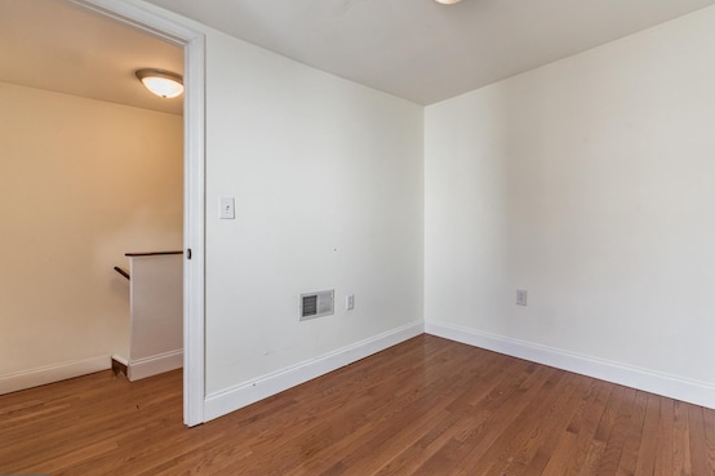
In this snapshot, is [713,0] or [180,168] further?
[180,168]

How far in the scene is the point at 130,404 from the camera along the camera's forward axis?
2160mm

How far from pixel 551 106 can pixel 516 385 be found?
6.56ft

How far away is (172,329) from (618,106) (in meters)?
3.62

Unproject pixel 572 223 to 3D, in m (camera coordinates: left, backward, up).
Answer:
(-1.54, -2.26, 0.10)

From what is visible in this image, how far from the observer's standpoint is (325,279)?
8.19 feet

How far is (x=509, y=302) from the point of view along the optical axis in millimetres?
2634

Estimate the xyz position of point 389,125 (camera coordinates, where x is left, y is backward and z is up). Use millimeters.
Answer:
(-297, -2913, 1015)

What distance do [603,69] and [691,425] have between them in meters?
2.15

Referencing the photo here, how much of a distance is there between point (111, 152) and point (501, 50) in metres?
3.16

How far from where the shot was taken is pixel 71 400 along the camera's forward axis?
2.26 m

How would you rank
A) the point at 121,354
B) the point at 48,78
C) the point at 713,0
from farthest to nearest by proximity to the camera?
the point at 121,354 → the point at 48,78 → the point at 713,0

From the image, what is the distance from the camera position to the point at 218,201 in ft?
6.44

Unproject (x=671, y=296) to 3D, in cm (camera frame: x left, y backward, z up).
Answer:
(-189, -188, -35)

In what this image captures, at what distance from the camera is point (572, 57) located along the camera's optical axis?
221cm

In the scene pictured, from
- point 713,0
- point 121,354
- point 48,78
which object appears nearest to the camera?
point 713,0

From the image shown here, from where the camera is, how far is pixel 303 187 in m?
2.35

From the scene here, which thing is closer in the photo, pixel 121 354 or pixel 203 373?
pixel 203 373

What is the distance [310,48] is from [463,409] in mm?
2429

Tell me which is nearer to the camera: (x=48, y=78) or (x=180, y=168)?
(x=48, y=78)

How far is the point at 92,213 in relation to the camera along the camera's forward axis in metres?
2.79

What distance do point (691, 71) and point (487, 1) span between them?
129cm

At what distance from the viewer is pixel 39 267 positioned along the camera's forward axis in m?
2.61
